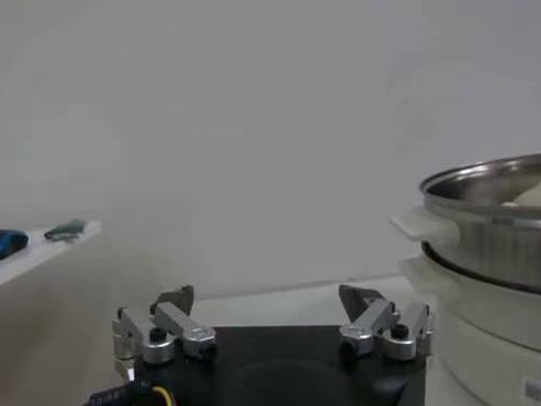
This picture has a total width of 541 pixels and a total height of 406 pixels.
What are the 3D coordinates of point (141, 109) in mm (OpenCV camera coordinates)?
(-241, -174, 665)

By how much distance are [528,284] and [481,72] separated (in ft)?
1.545

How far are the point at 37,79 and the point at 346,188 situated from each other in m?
0.614

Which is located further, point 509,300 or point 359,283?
point 359,283

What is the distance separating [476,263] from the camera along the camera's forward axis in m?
0.346

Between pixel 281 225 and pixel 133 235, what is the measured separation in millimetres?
300

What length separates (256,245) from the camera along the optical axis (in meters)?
0.729

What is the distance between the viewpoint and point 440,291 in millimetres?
376

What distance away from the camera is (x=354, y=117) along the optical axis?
669mm

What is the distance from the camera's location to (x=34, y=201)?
708mm

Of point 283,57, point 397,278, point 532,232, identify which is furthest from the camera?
point 397,278

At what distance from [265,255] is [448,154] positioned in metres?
0.390

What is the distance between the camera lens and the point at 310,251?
0.729 meters

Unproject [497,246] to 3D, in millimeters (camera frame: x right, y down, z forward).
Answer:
(195, 38, 323)

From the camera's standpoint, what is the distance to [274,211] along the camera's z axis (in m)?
0.711

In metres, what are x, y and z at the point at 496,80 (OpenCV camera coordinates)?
(0.389, -0.211, 0.651)

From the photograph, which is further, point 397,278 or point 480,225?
point 397,278

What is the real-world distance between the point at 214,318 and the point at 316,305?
0.608ft

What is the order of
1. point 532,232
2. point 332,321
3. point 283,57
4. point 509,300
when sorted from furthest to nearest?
point 283,57 → point 332,321 → point 509,300 → point 532,232

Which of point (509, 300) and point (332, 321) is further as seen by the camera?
point (332, 321)

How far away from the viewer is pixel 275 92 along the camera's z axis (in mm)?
659

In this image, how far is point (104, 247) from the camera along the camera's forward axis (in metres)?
0.734

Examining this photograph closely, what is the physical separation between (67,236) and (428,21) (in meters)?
0.681
